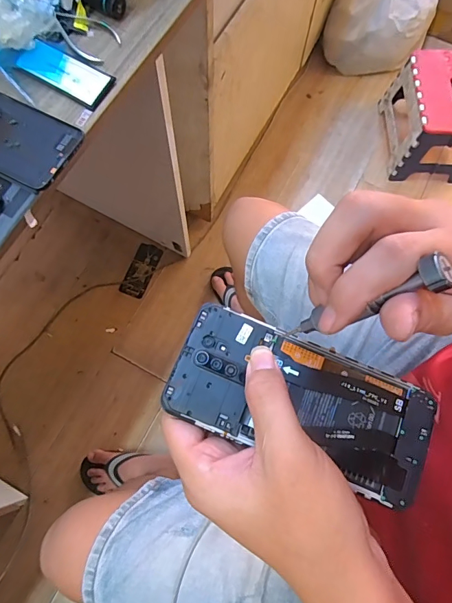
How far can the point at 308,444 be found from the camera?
212 millimetres

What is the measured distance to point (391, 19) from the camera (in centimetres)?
118.9

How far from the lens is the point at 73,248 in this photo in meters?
1.167

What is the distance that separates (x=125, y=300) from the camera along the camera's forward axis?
1118 mm

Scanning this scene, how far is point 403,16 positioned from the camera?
1182mm

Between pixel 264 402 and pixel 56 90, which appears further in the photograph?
pixel 56 90

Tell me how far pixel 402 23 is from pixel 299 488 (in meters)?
1.419

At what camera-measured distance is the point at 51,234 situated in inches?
46.32

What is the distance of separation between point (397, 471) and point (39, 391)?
99.3 cm

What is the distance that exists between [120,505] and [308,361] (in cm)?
38.0

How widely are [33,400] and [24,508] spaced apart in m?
0.246

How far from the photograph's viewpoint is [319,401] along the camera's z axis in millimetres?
249

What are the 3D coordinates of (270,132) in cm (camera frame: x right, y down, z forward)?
(14.0, -52.8, 127.3)

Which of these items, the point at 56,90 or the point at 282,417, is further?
the point at 56,90

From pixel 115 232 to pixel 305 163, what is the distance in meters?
0.623

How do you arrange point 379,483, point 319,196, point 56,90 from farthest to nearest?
point 319,196, point 56,90, point 379,483

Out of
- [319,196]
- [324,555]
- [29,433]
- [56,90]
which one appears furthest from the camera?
[319,196]

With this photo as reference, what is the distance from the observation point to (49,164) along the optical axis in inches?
15.28

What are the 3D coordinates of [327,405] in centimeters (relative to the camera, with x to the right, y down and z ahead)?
(6.2, 6.3, 24.8)

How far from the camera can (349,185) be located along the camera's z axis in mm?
1239

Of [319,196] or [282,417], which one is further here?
[319,196]

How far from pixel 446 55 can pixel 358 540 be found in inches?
52.49

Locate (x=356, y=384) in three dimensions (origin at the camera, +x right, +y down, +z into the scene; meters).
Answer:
(0.080, 0.051, 0.251)
